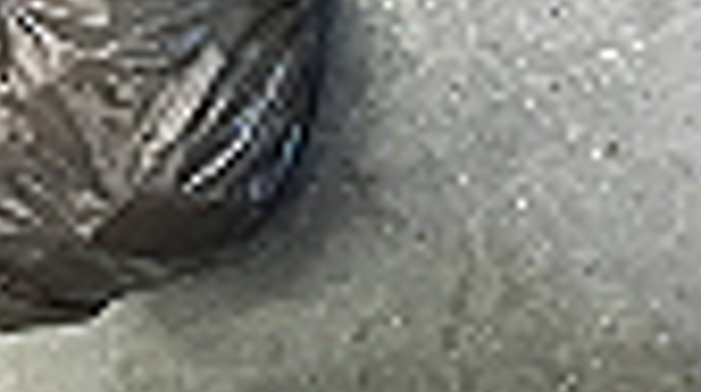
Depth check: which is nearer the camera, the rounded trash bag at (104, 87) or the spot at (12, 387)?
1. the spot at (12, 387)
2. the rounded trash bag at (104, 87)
2
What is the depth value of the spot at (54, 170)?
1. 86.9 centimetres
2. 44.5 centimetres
2
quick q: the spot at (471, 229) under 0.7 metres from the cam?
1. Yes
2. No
1
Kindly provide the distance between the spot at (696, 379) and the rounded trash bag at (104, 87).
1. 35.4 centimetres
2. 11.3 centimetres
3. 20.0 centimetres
1
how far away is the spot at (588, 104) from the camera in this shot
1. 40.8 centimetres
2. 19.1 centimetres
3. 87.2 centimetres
1
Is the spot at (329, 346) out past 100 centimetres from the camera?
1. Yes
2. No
2
